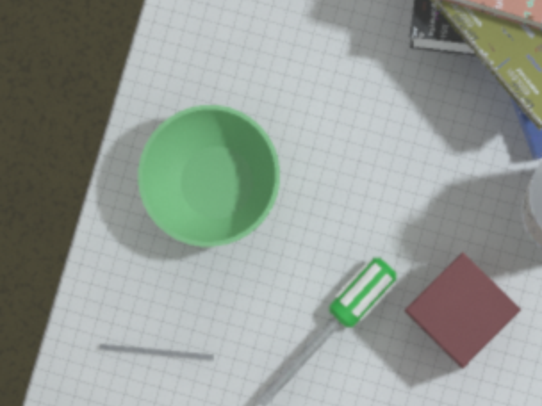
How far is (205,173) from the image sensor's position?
991mm

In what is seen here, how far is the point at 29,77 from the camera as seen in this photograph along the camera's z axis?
1.91m

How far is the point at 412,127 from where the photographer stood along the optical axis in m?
0.98

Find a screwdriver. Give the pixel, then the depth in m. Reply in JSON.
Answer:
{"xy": [343, 312], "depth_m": 0.953}

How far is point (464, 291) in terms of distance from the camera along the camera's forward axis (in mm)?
917
